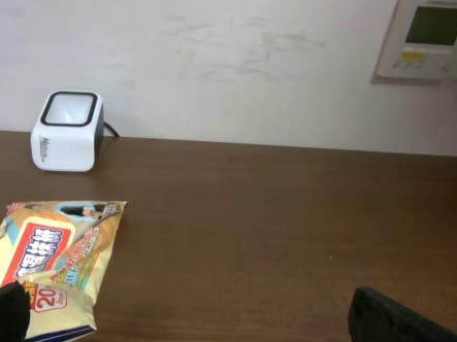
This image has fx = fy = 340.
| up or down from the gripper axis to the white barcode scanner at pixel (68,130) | down |
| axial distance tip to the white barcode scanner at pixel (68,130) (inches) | 15.4 |
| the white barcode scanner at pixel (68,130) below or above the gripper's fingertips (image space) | above |
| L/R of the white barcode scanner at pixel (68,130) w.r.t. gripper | left |
